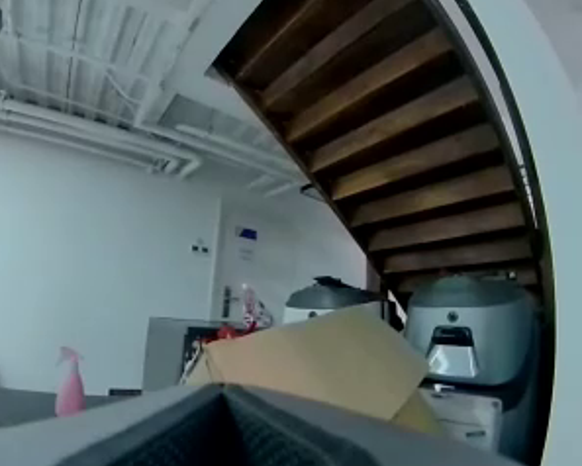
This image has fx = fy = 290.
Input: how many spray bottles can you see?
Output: There is one spray bottle.
Input: How much distance separates the camera from the point at (242, 275) in centimeters?
Output: Approximately 313cm
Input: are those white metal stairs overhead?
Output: No, the stairs overhead look like dark brown wood.
Input: Quick one: the pink spray bottle at (69, 382) nearer the lens than the cardboard box at (312, 359)? (Y/N)
Output: N
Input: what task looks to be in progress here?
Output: Unclear, no obvious task
Input: Could you estimate how far the point at (483, 143) is from the camera in centimeters?
Output: Approximately 149cm
